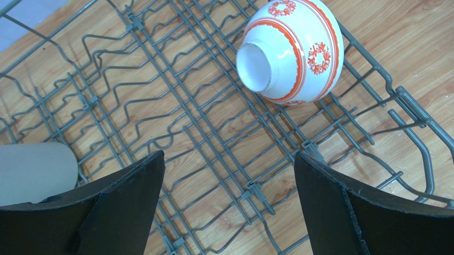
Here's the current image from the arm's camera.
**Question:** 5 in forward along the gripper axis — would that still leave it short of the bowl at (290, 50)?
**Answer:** no

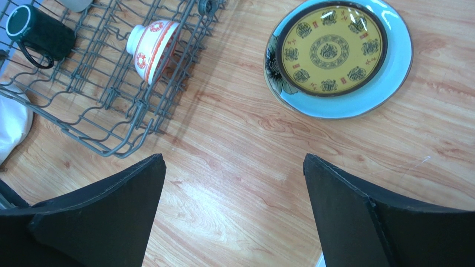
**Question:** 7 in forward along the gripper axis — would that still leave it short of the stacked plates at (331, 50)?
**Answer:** yes

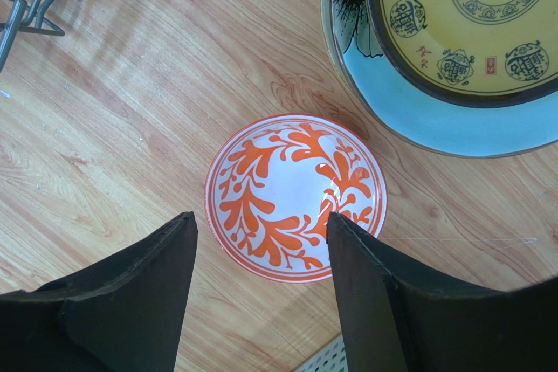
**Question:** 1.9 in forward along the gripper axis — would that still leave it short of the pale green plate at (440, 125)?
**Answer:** yes

